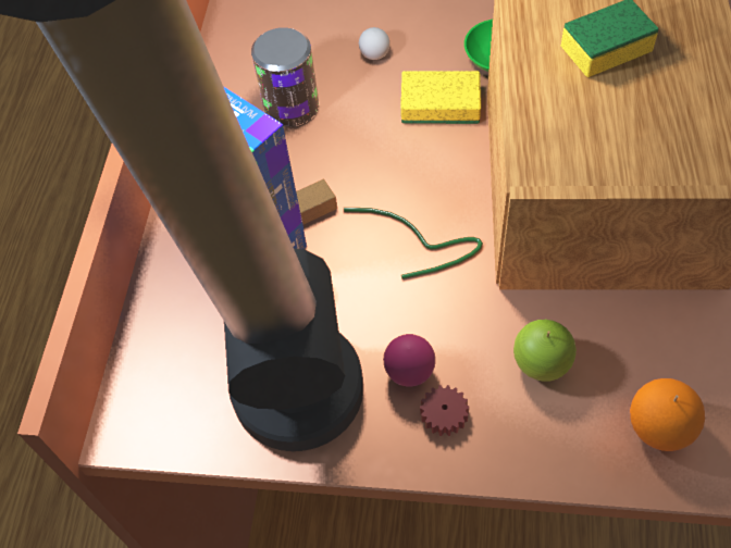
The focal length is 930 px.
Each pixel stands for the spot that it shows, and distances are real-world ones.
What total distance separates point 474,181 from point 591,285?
20.4cm

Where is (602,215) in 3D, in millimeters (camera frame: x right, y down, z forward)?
(242, -59, 944)

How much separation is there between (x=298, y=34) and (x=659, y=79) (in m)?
0.441

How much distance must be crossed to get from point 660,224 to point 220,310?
46.2cm

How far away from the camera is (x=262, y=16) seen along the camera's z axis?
4.388ft

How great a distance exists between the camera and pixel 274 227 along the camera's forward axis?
736 millimetres

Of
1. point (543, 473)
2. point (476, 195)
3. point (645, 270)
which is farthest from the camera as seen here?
point (476, 195)

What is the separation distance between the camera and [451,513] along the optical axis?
1.860 meters

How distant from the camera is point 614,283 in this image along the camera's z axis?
41.48 inches

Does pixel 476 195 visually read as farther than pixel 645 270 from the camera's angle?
Yes

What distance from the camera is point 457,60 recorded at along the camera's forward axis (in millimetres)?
1272

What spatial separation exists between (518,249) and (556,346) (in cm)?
11.3

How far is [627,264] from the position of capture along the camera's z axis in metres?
1.020

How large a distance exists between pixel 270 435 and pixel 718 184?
0.520m

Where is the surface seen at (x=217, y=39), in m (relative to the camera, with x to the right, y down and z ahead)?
(-0.209, -0.330, 1.318)

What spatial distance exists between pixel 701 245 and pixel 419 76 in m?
0.436

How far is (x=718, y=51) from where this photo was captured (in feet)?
3.336

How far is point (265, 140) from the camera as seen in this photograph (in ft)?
3.043

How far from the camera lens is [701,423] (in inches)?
36.22

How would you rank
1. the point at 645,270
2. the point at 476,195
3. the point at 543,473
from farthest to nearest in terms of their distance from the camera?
the point at 476,195 → the point at 645,270 → the point at 543,473

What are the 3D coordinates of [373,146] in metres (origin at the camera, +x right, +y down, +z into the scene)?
(0.011, -0.165, 1.199)

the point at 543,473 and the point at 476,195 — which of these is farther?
the point at 476,195
